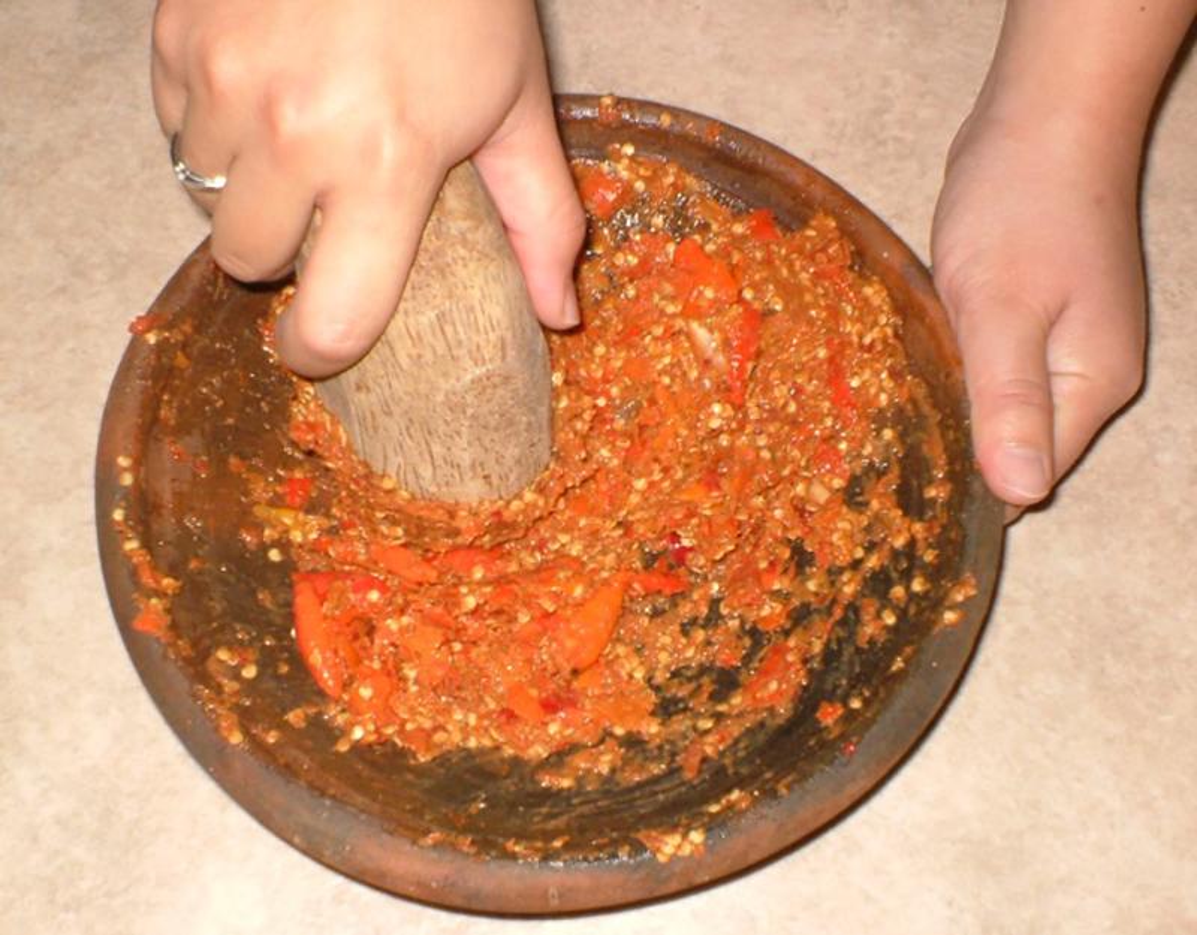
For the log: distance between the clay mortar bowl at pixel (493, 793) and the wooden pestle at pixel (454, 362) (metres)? 0.113 metres
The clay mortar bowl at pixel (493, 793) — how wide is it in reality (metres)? 0.226 metres
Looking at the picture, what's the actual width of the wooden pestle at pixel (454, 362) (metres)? 0.060 metres
